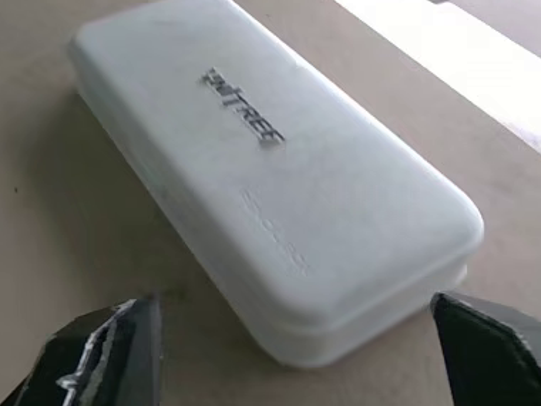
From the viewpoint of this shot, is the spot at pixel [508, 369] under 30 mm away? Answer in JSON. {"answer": false}
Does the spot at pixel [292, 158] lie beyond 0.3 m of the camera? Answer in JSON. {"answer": false}
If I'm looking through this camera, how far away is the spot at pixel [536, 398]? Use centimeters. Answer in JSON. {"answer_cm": 6.7}
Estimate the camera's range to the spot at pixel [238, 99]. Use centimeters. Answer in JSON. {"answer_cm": 20.2}
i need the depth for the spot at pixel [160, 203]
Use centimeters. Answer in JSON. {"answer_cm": 20.5}
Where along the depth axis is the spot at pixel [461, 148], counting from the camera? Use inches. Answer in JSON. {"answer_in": 9.1}
